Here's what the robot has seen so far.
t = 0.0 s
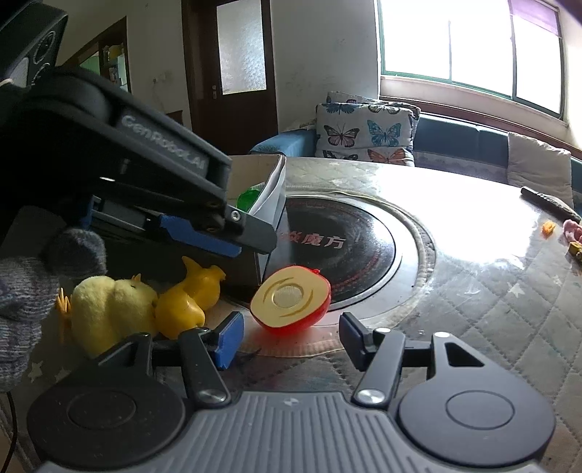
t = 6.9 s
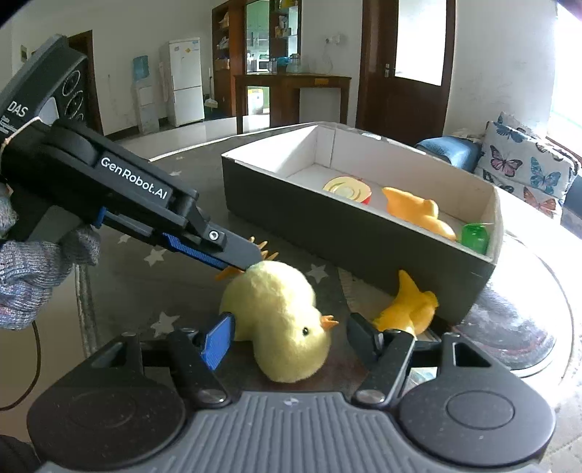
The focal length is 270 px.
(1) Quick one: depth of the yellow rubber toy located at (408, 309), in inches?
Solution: about 6.4 inches
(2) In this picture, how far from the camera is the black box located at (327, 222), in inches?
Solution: about 8.6 inches
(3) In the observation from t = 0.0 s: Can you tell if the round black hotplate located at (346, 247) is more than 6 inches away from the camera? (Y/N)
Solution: Y
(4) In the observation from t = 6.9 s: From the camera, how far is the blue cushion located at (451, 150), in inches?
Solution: about 41.8 inches
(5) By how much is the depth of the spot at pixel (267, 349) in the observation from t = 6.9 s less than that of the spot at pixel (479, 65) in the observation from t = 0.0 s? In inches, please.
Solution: 57.4 inches
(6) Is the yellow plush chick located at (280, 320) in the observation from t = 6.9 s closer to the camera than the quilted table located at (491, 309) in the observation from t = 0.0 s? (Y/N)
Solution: Y
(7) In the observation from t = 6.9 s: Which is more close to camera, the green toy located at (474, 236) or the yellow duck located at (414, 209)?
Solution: the green toy
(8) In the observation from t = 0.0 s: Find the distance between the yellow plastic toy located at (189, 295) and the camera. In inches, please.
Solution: about 7.2 inches
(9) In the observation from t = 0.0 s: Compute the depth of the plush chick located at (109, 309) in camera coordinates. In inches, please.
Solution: about 6.1 inches
